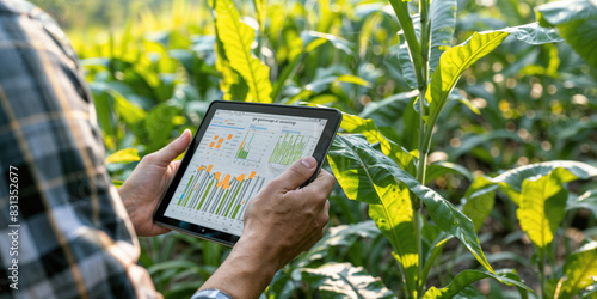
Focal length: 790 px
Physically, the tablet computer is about 0.251 m in length.
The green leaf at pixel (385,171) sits 0.961 m from the camera.
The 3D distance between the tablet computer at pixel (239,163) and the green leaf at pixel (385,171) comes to 0.180 m.
